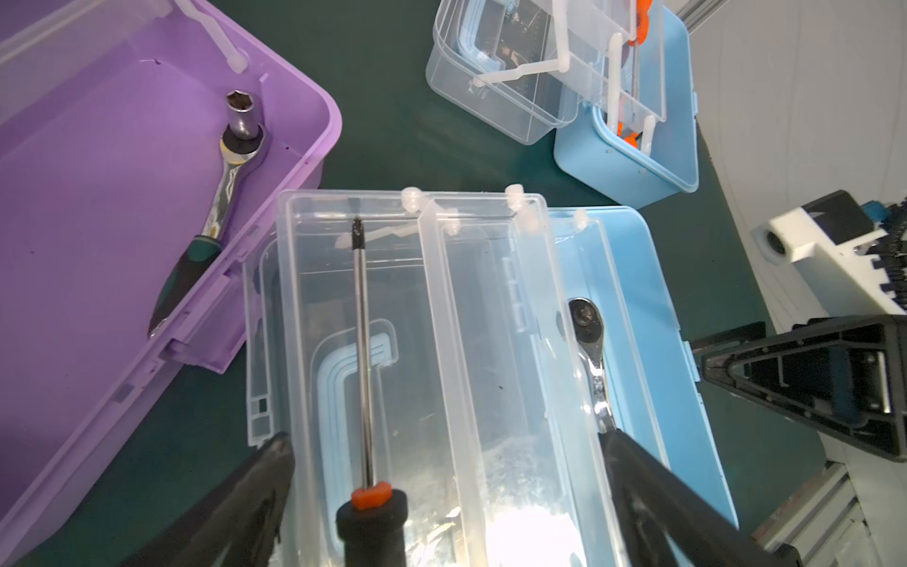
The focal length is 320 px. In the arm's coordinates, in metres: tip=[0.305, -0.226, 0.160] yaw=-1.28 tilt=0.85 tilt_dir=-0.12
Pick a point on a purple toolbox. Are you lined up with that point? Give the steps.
Purple toolbox: at (118, 77)
Where the gripper would land if lowered vertically: (365, 414)
Error right in the image ≈ -0.177 m
Error up in the image ≈ 0.202 m
Image right, in the arm's axes = (cos(yaw), sin(yaw)) = (cos(-1.28), sin(-1.28)) = (0.287, -0.958)
Image up, in the arm's axes = (-sin(yaw), cos(yaw)) = (0.958, 0.287)
Move = error right × image right + error up × image up = -0.177 × (0.287, -0.958) + 0.202 × (0.958, 0.287) = (0.143, 0.228) m
Target = tip + move = (0.305, -0.226) + (0.143, 0.228) = (0.448, 0.002) m
Distance to move = √(0.143² + 0.228²) = 0.269 m
Lined up (within 0.02 m)? 0.269 ≥ 0.02, so no
